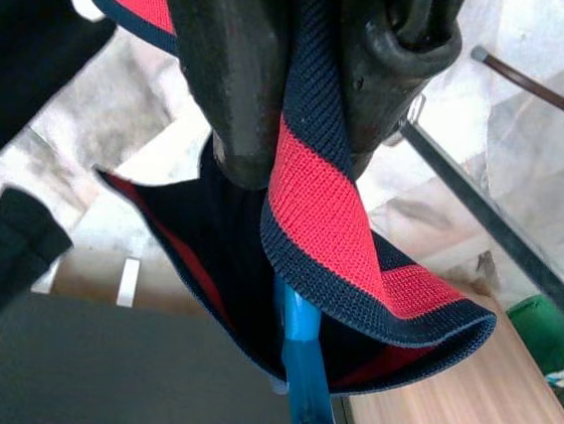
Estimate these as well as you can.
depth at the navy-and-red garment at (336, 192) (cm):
6.0
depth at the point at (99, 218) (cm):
100.2
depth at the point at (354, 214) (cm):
6.3
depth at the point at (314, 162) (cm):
5.9
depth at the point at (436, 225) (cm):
113.4
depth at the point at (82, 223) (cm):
101.0
